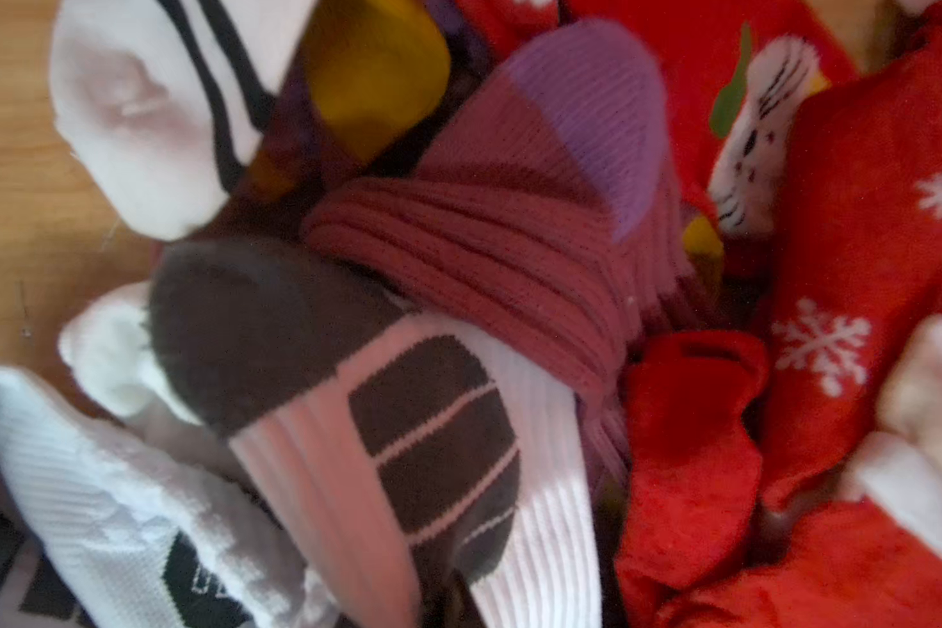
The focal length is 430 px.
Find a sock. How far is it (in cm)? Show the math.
Location: (891, 164)
Opposite edges: (826, 470), (910, 54)
Size in the image = sqrt((910 - 826)**2 + (470 - 54)**2) = 424 px
Real size ~ 10.4 cm
Depth = focal length * real size / size in the image = 430 * 10.4 / 424 = 10.5 cm
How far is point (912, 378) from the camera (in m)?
0.10
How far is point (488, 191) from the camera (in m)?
0.10
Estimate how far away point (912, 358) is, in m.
0.10
